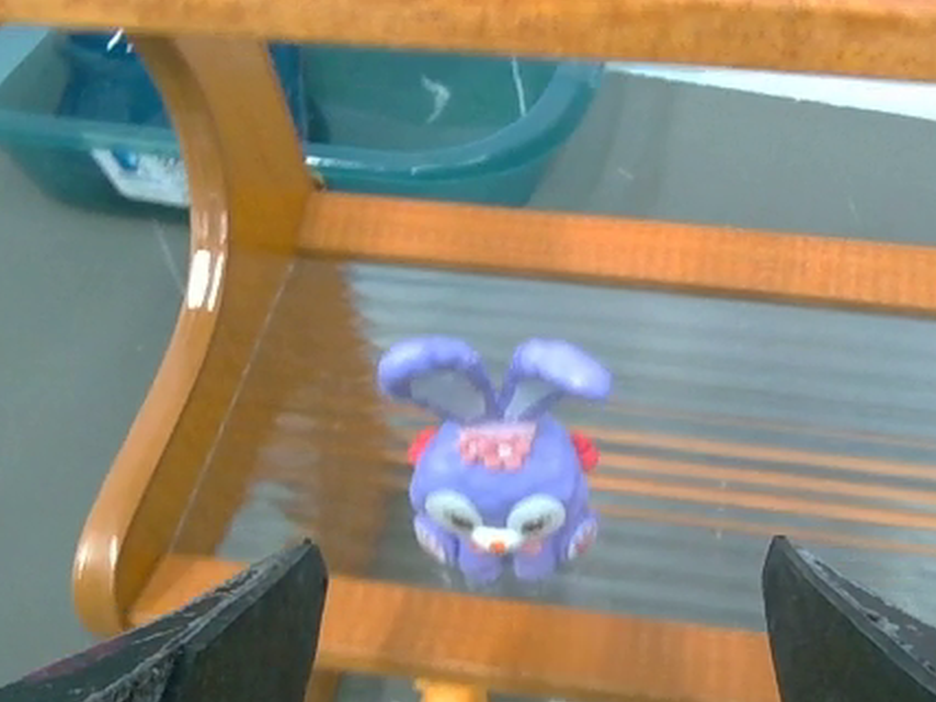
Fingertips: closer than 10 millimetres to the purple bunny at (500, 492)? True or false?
false
